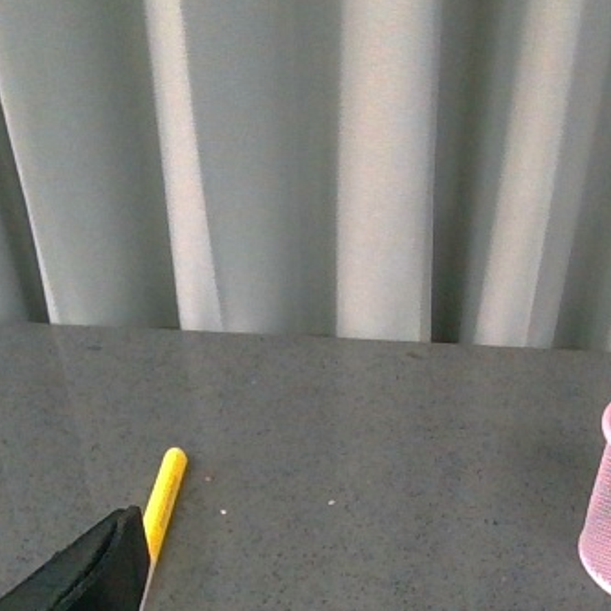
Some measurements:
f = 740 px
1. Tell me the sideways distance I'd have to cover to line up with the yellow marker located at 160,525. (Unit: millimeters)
133 to the left
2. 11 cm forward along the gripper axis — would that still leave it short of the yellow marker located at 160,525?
yes
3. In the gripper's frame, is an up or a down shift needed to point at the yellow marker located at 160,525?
down
